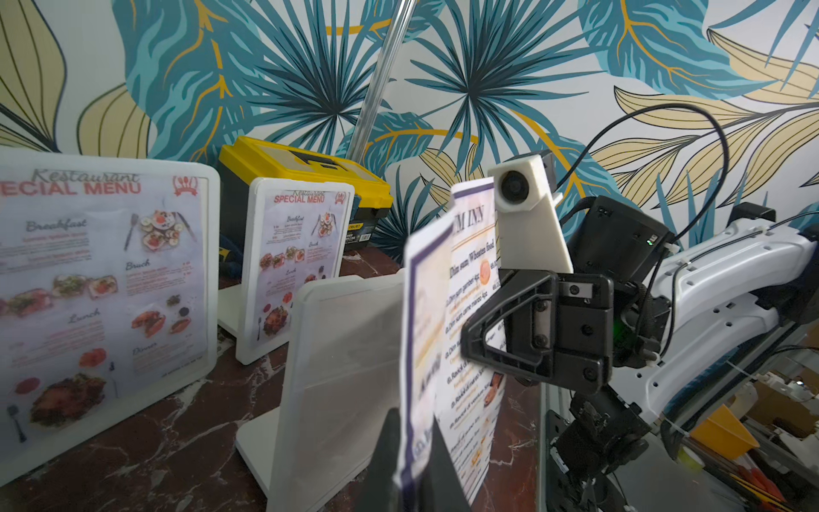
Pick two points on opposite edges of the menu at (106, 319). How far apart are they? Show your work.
Actual size ≈ 20.2 cm
Edges: (106, 158), (106, 410)
Size in pixels = 410 - 158 = 252 px
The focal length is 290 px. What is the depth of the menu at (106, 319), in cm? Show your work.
Distance from the camera = focal length * actual size / size in pixels = 290 * 20.2 / 252 = 23.2 cm
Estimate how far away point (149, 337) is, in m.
0.266
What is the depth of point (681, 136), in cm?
57.2
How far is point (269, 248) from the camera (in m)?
0.334
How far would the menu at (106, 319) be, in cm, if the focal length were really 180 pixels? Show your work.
Distance from the camera = focal length * actual size / size in pixels = 180 * 20.2 / 252 = 14.4 cm
